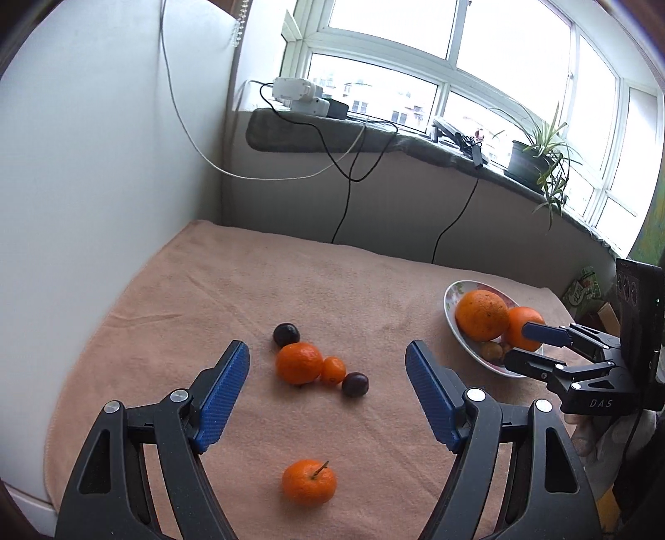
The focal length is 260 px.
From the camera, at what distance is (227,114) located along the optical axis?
0.40m

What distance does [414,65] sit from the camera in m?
0.83

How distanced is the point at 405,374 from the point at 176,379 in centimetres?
22.3

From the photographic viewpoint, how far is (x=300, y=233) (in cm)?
54.8

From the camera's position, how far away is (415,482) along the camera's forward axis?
0.485 feet

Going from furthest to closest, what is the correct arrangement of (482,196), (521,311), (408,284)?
(482,196), (408,284), (521,311)

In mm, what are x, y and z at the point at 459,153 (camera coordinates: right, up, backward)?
(308, 288, -492)

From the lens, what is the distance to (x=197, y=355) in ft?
0.70

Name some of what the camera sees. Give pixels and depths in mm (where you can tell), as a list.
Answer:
- white wall (104, 187)
- small orange fruit (333, 370): 218 mm
- stemmed mandarin (309, 482): 124 mm
- potted plant (536, 166)

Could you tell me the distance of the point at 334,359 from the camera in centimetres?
22.8

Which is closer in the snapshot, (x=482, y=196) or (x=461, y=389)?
(x=461, y=389)

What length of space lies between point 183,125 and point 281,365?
338 millimetres

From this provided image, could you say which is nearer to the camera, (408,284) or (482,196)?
(408,284)

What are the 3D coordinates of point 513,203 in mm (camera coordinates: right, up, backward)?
(455, 178, -489)

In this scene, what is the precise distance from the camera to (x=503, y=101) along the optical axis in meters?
0.87

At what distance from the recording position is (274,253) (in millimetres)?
364

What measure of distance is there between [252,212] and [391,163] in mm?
311

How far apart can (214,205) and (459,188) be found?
0.52 m
